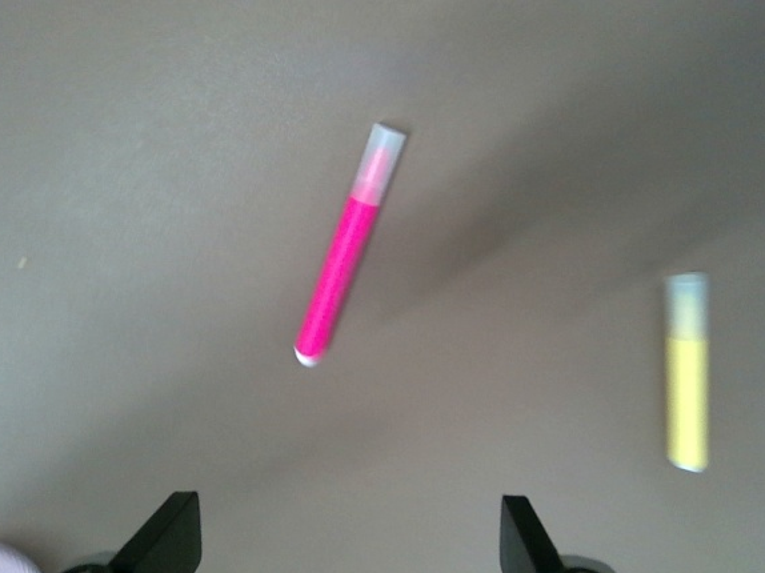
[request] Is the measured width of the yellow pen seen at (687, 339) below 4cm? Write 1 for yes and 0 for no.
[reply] 1
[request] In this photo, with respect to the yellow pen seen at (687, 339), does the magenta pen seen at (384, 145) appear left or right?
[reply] Left
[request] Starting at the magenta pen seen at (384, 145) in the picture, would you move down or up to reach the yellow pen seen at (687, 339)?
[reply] Down
